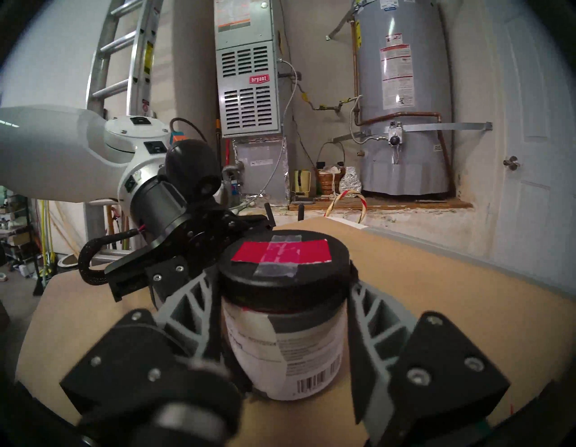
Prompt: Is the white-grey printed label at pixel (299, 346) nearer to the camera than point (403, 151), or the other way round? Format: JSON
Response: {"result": "white-grey printed label at pixel (299, 346)"}

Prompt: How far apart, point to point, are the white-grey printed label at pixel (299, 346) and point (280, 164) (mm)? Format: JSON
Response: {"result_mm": 1388}

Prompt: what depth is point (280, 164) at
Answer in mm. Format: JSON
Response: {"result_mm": 1421}

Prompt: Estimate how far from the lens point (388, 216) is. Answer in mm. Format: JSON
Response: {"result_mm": 1229}

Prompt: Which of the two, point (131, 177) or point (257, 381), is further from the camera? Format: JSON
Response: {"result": "point (131, 177)"}

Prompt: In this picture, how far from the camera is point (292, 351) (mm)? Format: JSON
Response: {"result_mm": 97}

